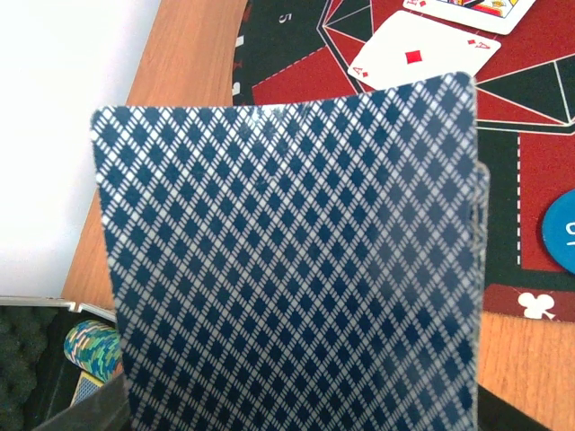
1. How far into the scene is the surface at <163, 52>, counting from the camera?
0.436 metres
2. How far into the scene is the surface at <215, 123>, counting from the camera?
0.056 metres
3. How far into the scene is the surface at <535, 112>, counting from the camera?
0.199 metres
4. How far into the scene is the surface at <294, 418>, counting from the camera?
0.058 metres
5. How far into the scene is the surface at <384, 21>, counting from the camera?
0.269 metres
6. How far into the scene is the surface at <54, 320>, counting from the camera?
0.320 metres
